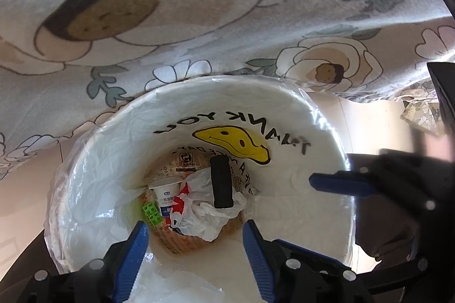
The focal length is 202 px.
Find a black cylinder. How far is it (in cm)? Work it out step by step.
Location: (221, 184)
Opposite edges: (218, 154), (224, 208)
Apparent size = sqrt((224 - 218)^2 + (208 - 154)^2) = 54 px
Actual size: about 8.9 cm
Depth = focal length * actual size / apparent size = 202 * 8.9 / 54 = 33.3 cm
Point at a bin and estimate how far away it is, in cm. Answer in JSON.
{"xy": [260, 101], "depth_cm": 15.5}
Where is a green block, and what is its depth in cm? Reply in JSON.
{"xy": [151, 213], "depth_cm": 36.4}
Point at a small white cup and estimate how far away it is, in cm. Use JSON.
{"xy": [166, 195], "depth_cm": 34.7}
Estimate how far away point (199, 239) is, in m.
0.36
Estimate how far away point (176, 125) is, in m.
0.21
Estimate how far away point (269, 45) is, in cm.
8.9
